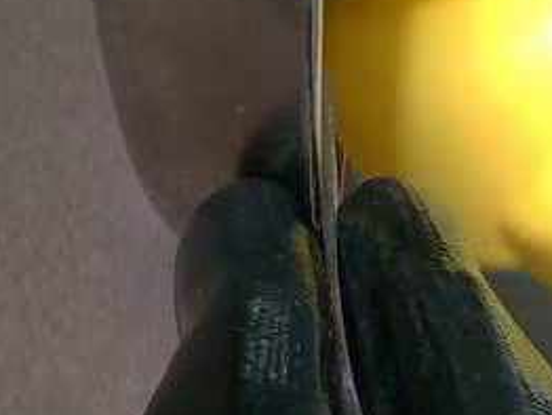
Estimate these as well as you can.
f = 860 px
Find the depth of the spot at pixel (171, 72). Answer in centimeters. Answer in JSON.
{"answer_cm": 10.0}
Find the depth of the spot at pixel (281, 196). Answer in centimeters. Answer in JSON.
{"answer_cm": 8.9}
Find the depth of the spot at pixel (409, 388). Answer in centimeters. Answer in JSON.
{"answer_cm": 6.6}
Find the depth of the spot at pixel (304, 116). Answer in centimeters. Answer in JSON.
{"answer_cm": 9.0}
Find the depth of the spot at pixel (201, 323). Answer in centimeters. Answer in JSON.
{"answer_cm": 7.0}
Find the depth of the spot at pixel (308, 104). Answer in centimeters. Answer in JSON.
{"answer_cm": 9.0}
